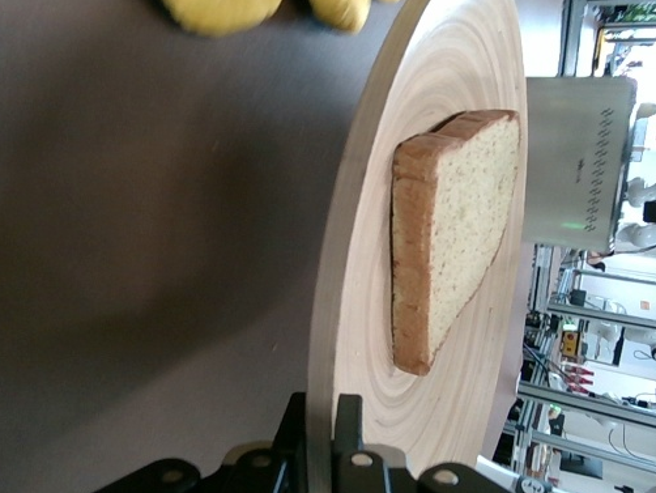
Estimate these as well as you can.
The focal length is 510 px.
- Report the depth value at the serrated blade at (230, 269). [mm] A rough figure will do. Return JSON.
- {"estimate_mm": null}
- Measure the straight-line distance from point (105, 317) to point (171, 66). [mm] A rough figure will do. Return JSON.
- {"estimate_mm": 97}
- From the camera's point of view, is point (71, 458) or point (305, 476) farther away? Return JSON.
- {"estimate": "point (71, 458)"}
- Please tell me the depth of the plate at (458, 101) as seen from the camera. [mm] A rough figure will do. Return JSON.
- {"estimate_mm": 238}
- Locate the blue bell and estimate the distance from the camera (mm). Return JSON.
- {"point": null, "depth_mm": null}
